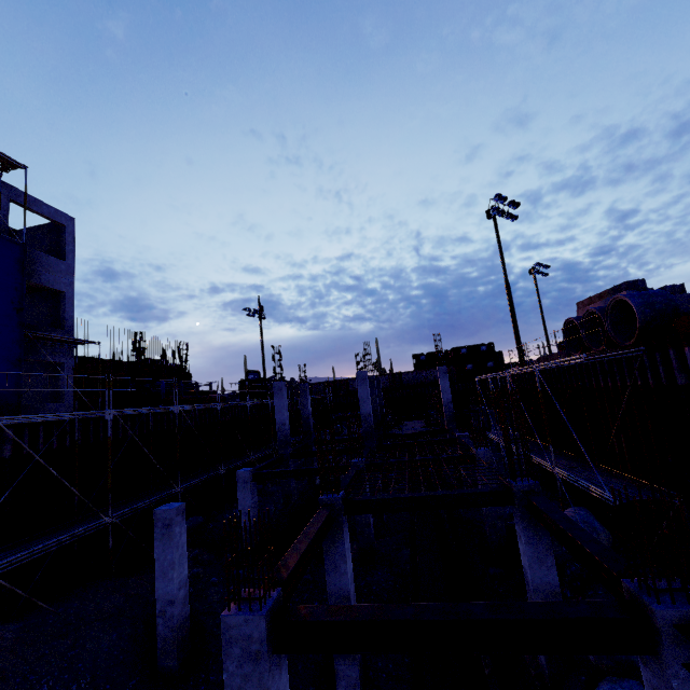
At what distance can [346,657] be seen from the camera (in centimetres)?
868

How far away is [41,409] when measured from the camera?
1728cm

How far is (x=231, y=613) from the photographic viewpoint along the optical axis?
4.45 m

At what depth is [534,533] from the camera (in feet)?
27.3

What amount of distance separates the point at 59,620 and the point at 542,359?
23874 mm

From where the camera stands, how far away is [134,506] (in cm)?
1396

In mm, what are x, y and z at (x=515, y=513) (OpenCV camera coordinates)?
(4319, 4264, 8719)

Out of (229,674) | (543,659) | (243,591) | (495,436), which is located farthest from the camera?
(495,436)

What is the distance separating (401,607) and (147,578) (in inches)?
503

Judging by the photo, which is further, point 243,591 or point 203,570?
point 203,570

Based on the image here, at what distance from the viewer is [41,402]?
63.0 feet

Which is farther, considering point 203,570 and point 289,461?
point 289,461

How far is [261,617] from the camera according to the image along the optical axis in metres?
4.35

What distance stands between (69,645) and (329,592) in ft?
25.6

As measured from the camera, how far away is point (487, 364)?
48.9m

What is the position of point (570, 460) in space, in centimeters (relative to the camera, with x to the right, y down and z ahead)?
(912, 468, 1393)

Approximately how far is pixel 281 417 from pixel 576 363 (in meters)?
14.7

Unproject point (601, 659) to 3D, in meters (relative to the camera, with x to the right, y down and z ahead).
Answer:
(5.18, 6.36, 6.98)

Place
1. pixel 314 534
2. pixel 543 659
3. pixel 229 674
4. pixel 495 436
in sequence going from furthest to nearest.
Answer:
1. pixel 495 436
2. pixel 543 659
3. pixel 314 534
4. pixel 229 674

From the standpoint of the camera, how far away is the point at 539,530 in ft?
27.2

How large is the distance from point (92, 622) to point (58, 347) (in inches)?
545

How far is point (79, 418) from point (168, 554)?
755 cm

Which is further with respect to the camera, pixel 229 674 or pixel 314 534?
pixel 314 534
